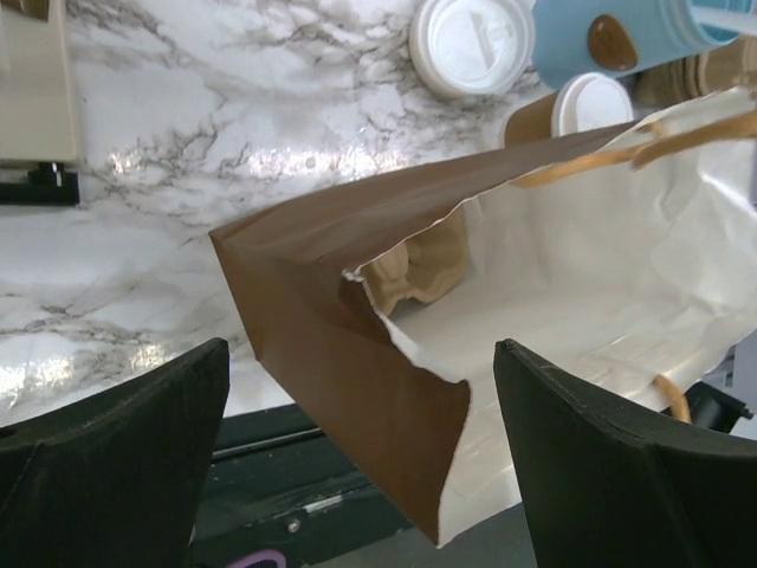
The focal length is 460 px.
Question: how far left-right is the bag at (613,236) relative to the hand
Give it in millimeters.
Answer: 147 mm right.

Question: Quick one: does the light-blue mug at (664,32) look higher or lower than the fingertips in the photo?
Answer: Higher.

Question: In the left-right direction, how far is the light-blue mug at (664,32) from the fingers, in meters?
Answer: 0.237 m right.

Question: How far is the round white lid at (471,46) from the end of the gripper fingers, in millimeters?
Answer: 352 mm.

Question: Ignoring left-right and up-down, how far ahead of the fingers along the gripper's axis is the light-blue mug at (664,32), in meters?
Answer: 0.319 m.

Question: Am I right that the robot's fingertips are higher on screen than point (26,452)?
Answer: Yes.

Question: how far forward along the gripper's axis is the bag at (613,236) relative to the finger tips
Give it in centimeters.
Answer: 12.2 cm.

